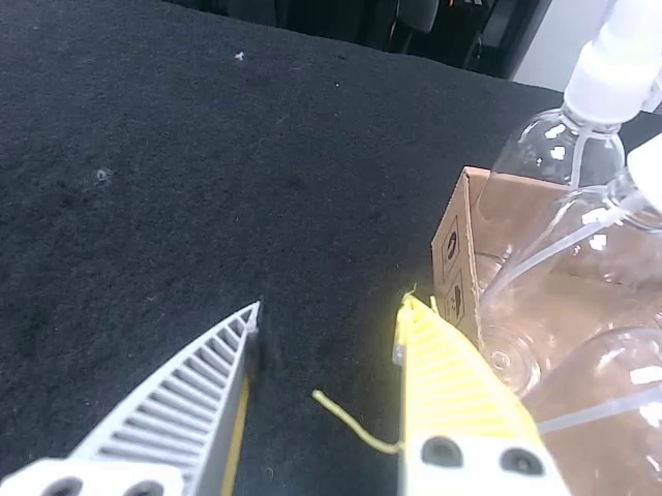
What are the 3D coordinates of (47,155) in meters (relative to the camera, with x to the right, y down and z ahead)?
(-0.156, -0.050, 0.271)

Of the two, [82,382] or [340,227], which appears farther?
[340,227]

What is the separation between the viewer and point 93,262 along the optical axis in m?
0.224

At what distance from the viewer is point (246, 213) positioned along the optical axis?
260 mm

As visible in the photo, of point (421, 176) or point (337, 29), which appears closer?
point (421, 176)

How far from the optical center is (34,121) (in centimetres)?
29.1

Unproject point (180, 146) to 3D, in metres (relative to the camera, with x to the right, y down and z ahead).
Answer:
(-0.086, -0.060, 0.293)

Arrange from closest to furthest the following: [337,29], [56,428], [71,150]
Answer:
[56,428] → [71,150] → [337,29]

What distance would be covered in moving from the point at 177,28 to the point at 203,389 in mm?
383

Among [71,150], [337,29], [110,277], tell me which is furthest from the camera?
[337,29]

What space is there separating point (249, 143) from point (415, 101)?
0.461ft

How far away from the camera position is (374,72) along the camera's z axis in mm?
388

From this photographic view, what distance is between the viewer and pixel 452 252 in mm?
213

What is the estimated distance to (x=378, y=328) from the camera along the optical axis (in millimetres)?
220

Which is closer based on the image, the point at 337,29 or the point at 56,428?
the point at 56,428

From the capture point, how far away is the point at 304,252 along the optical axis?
9.68 inches

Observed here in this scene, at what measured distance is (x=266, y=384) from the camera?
19.3cm

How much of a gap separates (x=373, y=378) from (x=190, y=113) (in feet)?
0.710

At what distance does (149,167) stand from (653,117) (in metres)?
0.403

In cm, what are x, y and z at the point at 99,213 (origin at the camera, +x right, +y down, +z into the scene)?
(-11.4, -1.6, 24.6)

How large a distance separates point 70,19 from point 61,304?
0.291 m

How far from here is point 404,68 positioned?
39.8 cm

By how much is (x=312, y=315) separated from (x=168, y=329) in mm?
64
